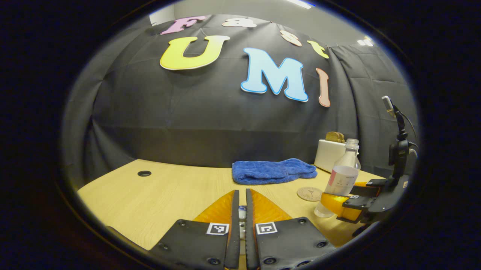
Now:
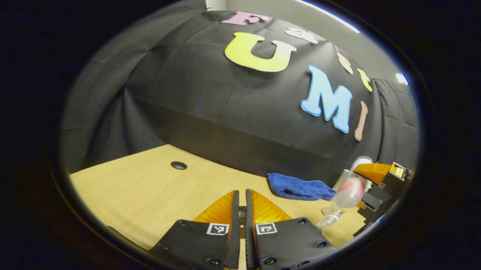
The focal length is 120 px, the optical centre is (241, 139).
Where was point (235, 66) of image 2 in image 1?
[170, 72]
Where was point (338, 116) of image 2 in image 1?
[289, 87]
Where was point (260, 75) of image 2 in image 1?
[195, 73]
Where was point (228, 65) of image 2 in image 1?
[164, 73]
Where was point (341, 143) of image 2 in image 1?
[304, 114]
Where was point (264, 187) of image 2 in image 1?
[226, 177]
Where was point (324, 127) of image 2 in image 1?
[275, 101]
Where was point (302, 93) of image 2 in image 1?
[241, 76]
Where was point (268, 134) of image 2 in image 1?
[215, 125]
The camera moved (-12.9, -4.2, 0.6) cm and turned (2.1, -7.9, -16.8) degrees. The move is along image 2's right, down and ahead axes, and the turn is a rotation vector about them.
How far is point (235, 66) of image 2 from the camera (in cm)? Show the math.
Match in image 1: (170, 72)
Lens distortion: too large to triangulate
Estimated depth ≈ 43.0 cm
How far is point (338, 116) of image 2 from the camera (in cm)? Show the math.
Match in image 1: (289, 87)
Lens distortion: too large to triangulate
Estimated depth ≈ 46.3 cm
